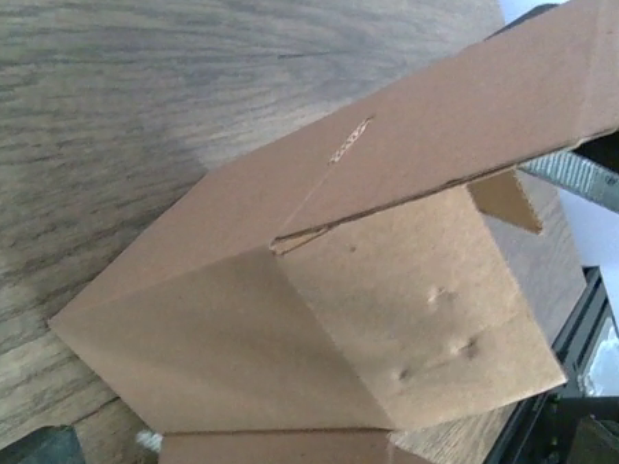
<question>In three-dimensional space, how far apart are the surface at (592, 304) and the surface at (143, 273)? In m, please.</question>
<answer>~0.620 m</answer>
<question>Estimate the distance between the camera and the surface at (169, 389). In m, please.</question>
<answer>~0.177 m</answer>
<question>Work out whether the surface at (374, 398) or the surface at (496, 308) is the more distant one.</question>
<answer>the surface at (374, 398)</answer>
